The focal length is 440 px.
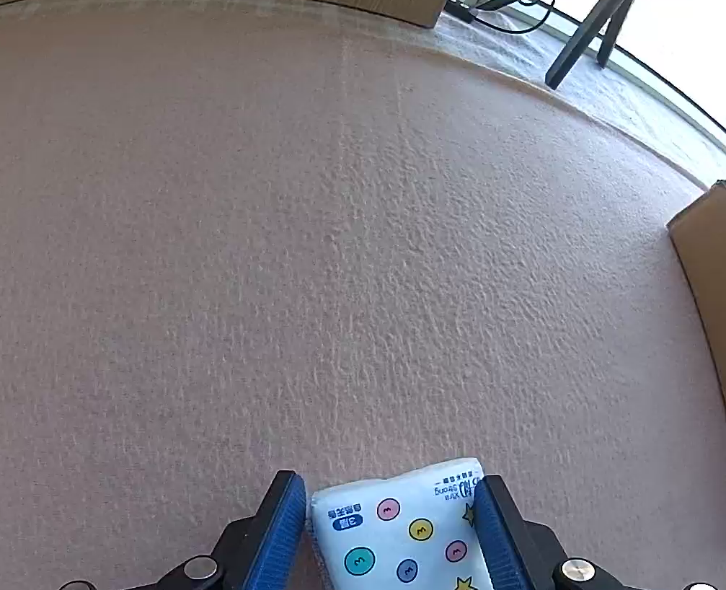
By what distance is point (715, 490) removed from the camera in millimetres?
180

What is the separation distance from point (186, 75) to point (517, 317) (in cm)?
21.1

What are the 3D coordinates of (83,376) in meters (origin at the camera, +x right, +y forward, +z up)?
(-0.092, 0.123, -0.023)

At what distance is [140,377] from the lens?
0.424 ft

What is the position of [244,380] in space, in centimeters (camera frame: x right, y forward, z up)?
(-3.9, 13.9, -2.7)

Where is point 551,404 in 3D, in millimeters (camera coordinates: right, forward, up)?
(79, 170, -45)

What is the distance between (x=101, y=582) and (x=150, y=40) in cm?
27.8

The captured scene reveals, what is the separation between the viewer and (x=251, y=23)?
25.2 cm

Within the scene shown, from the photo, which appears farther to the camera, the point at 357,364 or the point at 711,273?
the point at 711,273

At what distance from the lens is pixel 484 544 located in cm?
9.7

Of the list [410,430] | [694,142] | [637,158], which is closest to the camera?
[410,430]

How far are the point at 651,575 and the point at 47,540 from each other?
0.245 m

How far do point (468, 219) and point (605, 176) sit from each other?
0.520 feet

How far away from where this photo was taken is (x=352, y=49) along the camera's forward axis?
0.859ft

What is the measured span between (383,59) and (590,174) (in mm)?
161

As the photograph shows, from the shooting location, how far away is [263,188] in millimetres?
181

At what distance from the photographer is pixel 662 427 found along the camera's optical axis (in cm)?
18.7

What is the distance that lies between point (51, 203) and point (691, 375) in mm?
347

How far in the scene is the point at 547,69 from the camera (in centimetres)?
36.1

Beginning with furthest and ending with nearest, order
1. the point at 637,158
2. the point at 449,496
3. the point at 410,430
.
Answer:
the point at 637,158 → the point at 410,430 → the point at 449,496

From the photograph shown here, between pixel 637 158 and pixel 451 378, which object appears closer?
pixel 451 378

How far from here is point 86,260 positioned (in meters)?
0.143
